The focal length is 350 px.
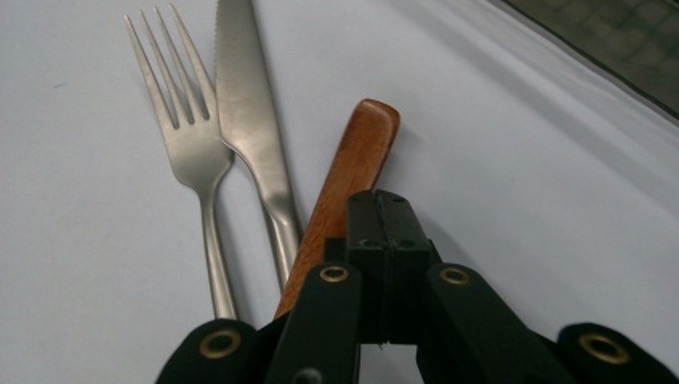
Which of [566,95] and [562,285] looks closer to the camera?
[562,285]

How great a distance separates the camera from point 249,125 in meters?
0.12

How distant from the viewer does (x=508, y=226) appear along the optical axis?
11.1cm

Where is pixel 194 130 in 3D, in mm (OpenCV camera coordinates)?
(-54, -23, 129)

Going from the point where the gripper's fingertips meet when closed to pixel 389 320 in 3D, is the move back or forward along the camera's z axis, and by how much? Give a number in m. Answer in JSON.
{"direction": "back", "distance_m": 0.040}

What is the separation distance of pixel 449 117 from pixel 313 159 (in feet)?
0.17

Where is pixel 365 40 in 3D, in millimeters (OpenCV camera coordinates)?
(11, -61, 140)

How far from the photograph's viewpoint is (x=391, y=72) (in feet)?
0.44

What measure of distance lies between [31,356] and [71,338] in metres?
0.01

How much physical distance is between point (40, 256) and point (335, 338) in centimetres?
12.0

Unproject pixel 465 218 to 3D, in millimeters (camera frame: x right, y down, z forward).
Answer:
(41, 9, 113)

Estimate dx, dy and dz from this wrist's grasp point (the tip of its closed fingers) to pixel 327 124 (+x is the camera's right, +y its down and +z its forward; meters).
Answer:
(-0.013, -0.032, 0.015)

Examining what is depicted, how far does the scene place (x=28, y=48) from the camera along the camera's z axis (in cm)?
14.8

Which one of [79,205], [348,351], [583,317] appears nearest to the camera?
[348,351]

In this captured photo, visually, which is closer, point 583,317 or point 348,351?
point 348,351

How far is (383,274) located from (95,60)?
151mm

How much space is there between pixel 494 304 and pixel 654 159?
102mm

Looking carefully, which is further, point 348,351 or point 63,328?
point 63,328

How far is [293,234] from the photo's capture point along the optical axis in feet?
0.37

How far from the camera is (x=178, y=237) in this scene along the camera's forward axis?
11.6 centimetres

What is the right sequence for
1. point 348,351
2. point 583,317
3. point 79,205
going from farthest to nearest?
point 79,205
point 583,317
point 348,351

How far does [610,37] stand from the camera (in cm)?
12.1

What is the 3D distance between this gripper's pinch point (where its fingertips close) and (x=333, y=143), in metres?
0.03

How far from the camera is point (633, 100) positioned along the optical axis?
0.406 ft

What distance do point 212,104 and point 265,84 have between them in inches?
0.85

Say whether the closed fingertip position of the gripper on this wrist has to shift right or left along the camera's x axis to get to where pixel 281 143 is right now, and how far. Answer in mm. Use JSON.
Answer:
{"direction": "left", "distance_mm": 29}

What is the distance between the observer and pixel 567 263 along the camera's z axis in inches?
4.19
